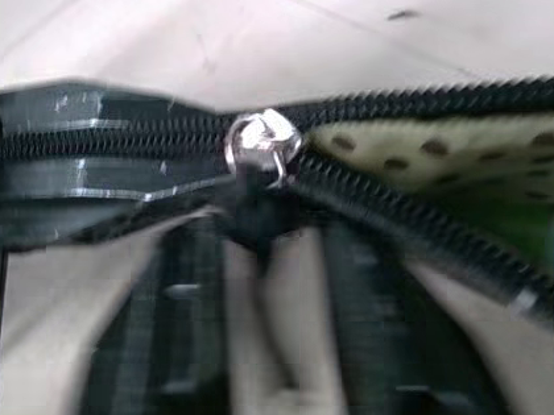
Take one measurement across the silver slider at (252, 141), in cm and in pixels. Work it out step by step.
Real span ≈ 1.1 cm
Opposite edges: (229, 129), (290, 160)
Apparent span = sqrt((290 - 229)^2 + (160 - 129)^2) = 68 px
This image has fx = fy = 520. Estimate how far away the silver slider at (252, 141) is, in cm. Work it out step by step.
Distance from the camera = focal length * real span / apparent span = 520 * 1.1 / 68 = 8.4 cm
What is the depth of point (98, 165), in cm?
9.9
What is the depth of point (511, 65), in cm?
20.6
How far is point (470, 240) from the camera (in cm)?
7.0
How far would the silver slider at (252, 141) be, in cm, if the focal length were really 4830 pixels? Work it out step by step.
Distance from the camera = focal length * real span / apparent span = 4830 * 1.1 / 68 = 78.1 cm
